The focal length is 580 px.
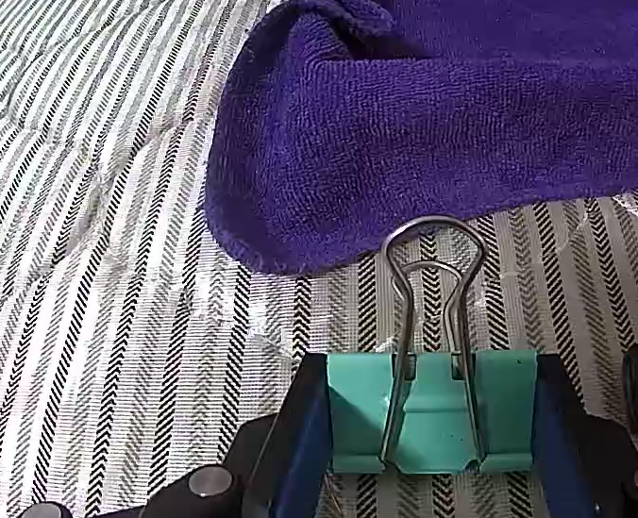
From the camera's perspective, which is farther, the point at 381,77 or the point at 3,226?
the point at 3,226

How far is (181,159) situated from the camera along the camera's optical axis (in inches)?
7.10

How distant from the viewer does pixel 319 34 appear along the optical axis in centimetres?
14.3

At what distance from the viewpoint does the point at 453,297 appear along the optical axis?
13.4cm

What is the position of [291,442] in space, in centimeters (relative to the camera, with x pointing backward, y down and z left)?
(-8.9, 2.9, 0.5)

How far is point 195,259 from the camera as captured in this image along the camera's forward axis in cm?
15.6

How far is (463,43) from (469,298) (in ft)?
0.333

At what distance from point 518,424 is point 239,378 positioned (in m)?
0.064

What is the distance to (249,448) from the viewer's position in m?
0.091

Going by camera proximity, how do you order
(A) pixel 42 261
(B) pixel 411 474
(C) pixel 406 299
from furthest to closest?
(A) pixel 42 261, (C) pixel 406 299, (B) pixel 411 474

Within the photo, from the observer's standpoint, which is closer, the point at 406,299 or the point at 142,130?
the point at 406,299

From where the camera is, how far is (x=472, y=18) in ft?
0.653

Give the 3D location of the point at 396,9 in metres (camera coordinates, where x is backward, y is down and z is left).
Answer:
(-0.206, -0.095, -0.027)

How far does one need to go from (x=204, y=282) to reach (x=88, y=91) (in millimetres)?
115

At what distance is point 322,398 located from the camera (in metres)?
0.106

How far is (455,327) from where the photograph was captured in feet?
0.399

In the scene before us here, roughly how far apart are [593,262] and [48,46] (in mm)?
251

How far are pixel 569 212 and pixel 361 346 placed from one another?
0.223ft

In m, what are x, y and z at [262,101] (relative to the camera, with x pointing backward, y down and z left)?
(-0.143, -0.039, 0.015)

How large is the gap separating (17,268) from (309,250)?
0.095 meters

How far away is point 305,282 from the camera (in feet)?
0.480

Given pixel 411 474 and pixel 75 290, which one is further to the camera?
pixel 75 290

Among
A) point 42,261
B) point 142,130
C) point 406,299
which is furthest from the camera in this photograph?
point 142,130
